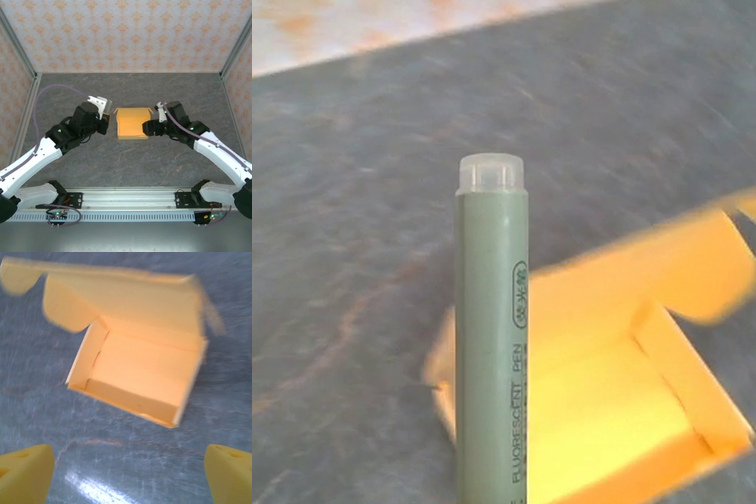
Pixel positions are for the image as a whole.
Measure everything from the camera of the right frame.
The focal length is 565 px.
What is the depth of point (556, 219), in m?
0.441
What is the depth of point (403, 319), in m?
0.388
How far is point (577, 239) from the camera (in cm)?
43.2
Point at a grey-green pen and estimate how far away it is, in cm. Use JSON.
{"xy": [490, 344], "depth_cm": 9.1}
